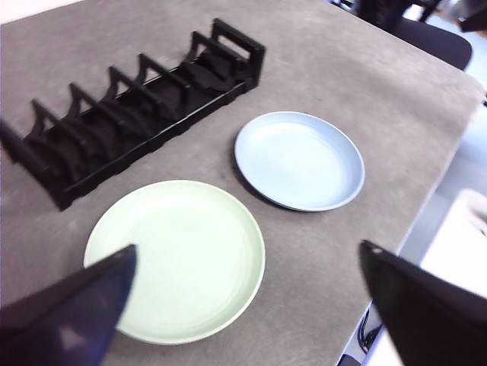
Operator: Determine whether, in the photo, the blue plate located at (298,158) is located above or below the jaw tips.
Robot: above
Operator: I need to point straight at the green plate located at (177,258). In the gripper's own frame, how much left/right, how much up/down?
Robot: left by 3.4 inches and down by 6.2 inches
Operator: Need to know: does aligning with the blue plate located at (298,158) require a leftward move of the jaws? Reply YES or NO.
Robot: NO
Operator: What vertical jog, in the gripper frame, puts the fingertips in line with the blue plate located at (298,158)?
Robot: down by 3.3 inches
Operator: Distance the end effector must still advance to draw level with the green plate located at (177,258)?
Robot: approximately 9.5 inches
